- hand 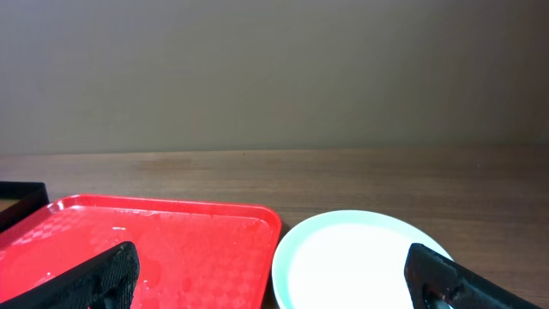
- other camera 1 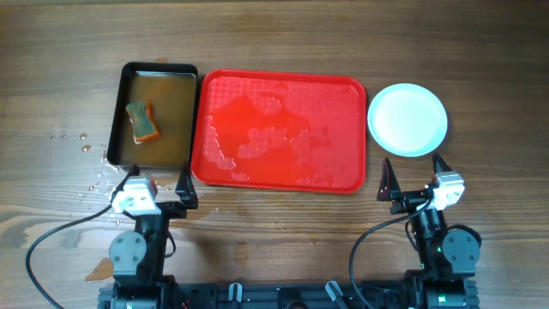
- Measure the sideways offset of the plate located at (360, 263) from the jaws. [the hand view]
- right: 0.101 m
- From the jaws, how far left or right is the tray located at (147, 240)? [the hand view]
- left: 0.175 m
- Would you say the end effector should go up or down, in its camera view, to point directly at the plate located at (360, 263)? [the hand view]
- down
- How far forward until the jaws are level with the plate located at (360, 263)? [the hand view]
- ~0.167 m
